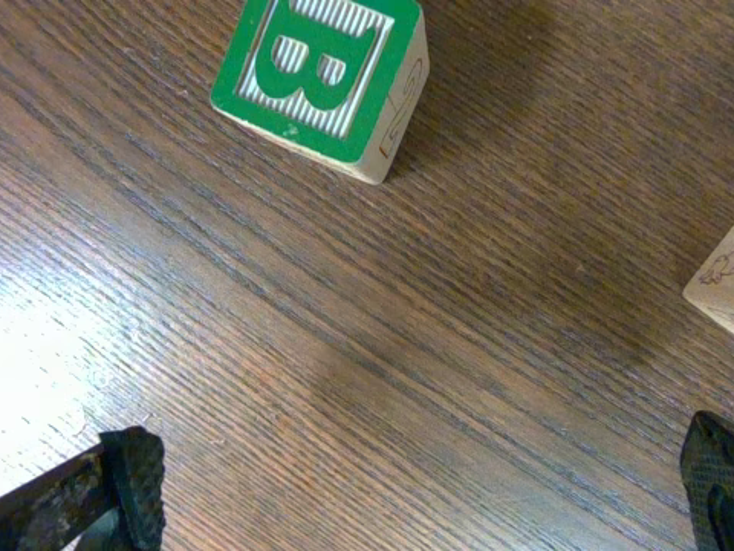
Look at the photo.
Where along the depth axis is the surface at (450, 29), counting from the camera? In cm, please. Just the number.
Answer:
11.2
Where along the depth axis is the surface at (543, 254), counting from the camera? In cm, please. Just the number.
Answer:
11.2
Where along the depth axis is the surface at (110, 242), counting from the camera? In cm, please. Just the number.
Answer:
13.1
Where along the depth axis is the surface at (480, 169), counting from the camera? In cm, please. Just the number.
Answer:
11.3
